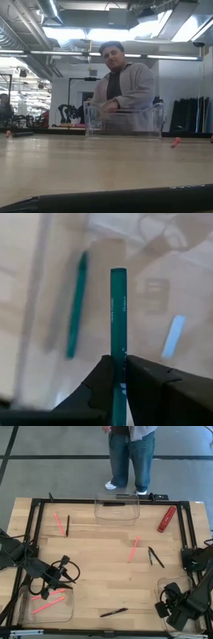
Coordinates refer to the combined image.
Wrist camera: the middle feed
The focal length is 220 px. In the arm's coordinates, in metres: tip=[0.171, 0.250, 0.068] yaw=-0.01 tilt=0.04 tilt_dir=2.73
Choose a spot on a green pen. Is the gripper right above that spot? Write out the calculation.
Green pen: at (117, 327)
Going straight down, the gripper lands at: (116, 315)
Offset right in the image ≈ -0.002 m
Offset up in the image ≈ 0.020 m (measured in the arm's xy plane; from this camera angle, the point appears below the landing spot)
Image right, in the arm's axes = (cos(yaw), sin(yaw)) = (cos(-0.01), sin(-0.01)) = (1.000, -0.010)
Image up, in the arm's axes = (-sin(yaw), cos(yaw)) = (0.010, 1.000)
Move = offset right × image right + offset up × image up = -0.002 × (1.000, -0.010) + 0.020 × (0.010, 1.000) = (-0.002, 0.020) m
Goal = tip + move = (0.171, 0.250) + (-0.002, 0.020) = (0.169, 0.270) m
Length of the move = √((-0.002)² + 0.020²) = 0.02010 m
Lined up (within 0.02 m)? 0.02010 ≥ 0.02, so no
